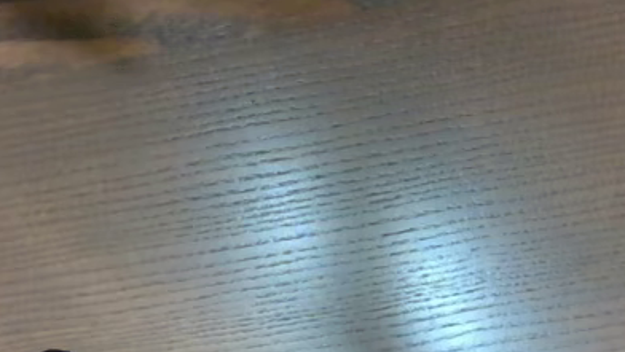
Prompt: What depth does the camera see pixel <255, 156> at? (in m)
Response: 0.175 m

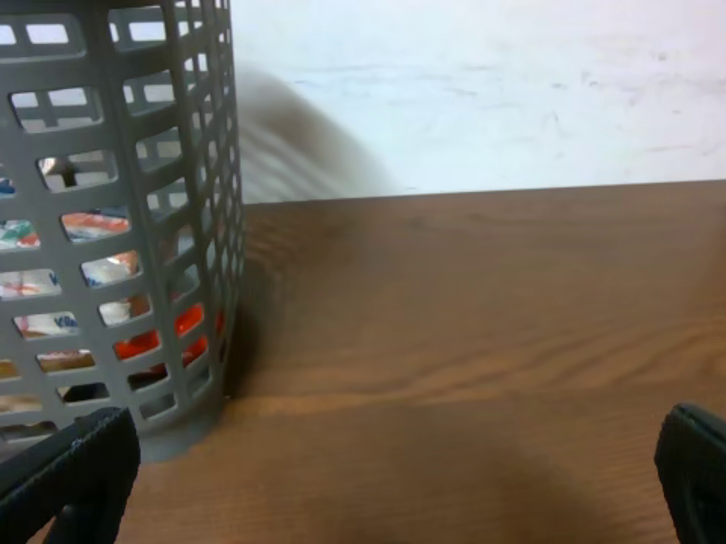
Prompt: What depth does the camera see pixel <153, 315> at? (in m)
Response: 0.236 m

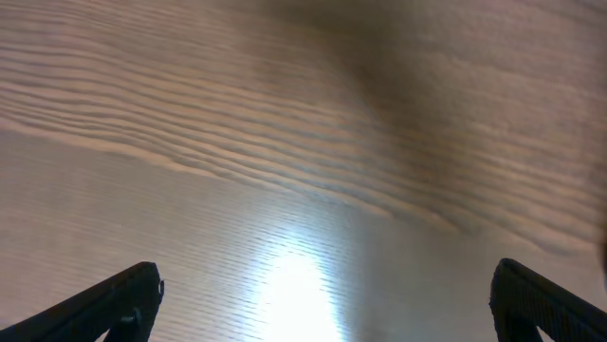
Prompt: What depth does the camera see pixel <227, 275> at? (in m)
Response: 0.284 m

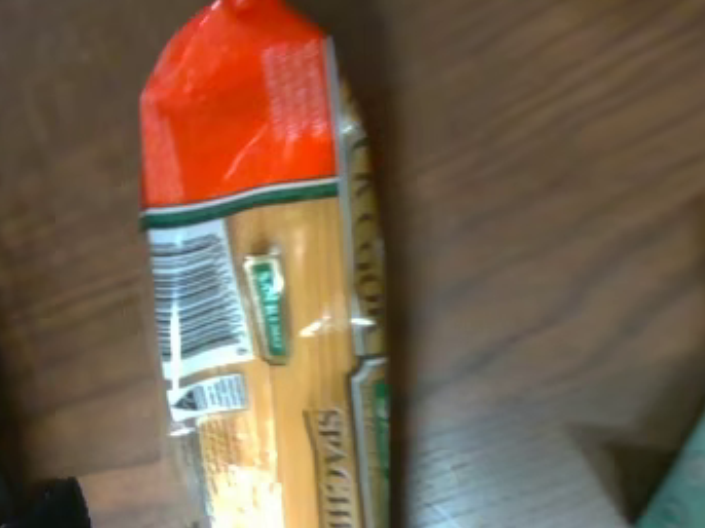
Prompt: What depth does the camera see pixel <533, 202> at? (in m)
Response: 0.224 m

